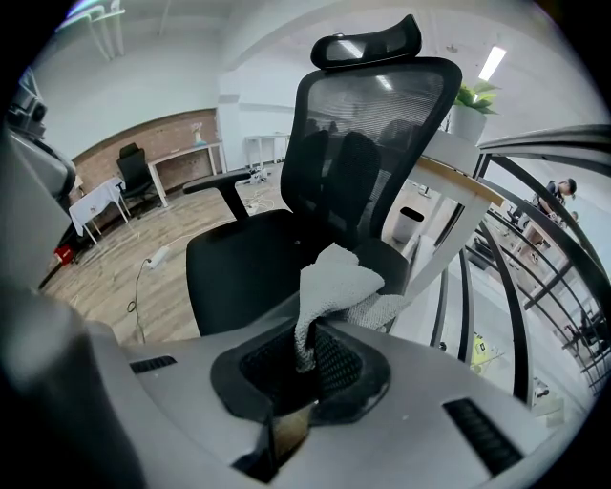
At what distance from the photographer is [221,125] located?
79.22 inches

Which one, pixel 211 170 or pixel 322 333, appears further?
pixel 211 170

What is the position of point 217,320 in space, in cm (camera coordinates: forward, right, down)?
(27.4, -20.4, 16.5)

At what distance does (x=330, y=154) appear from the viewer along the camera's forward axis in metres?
0.362

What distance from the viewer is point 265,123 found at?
267.2cm

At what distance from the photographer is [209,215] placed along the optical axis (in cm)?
144.7

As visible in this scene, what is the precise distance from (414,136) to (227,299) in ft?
1.805

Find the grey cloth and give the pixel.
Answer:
(337,286)

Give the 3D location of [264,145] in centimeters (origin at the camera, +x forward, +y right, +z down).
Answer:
(303.9, -104.7, -250.5)

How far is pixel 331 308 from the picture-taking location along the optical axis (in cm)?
10.1

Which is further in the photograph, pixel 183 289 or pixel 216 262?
pixel 183 289

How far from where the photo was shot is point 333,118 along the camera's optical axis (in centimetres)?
32.7

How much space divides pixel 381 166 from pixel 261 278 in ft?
1.302

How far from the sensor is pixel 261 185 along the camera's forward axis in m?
2.143

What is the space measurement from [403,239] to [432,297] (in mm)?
634

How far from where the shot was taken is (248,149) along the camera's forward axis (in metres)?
2.740

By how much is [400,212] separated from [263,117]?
3.495 metres

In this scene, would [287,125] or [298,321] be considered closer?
[298,321]
